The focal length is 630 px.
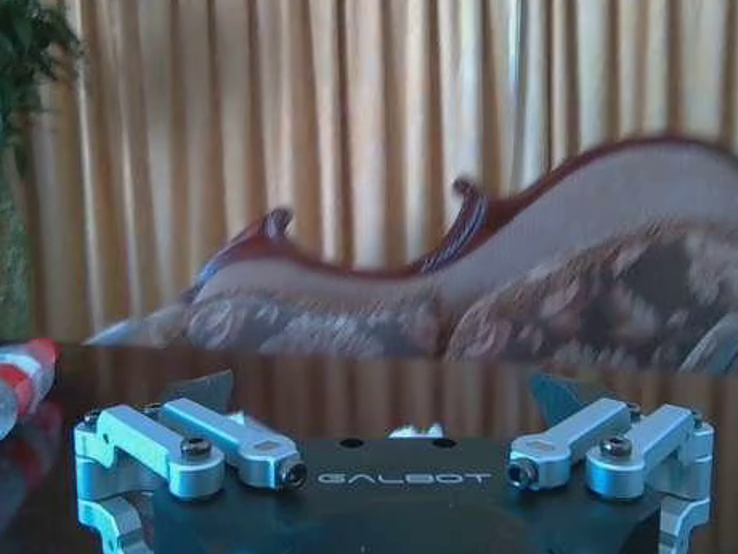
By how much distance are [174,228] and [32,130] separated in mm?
755

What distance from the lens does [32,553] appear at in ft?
1.14

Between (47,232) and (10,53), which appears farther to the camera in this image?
(47,232)

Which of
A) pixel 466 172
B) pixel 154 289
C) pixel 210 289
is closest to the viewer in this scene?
pixel 210 289

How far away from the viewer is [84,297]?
269.7 cm

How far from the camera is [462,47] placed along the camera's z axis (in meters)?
2.21

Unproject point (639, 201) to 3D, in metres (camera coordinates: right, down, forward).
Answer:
(0.701, -0.198, 1.632)

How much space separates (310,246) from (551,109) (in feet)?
3.37

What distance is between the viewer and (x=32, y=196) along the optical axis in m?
2.68

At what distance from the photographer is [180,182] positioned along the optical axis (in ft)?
8.39

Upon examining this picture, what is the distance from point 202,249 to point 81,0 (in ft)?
3.76

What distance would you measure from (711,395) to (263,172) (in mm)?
2135

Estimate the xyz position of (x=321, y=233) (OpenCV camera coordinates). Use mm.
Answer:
(-185, -173, 2459)

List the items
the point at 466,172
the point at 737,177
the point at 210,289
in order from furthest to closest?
the point at 466,172, the point at 210,289, the point at 737,177

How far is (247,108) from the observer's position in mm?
2442

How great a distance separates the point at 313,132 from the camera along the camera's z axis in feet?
7.87

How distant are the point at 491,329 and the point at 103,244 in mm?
1830

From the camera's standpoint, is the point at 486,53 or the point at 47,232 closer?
the point at 486,53

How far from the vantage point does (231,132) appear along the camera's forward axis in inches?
97.36

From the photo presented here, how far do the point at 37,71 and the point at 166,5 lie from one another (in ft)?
2.06

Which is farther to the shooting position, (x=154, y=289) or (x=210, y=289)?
(x=154, y=289)

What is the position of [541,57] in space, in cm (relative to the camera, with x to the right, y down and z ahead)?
(60.9, -77.7, 218.0)

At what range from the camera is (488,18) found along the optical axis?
218.1 centimetres
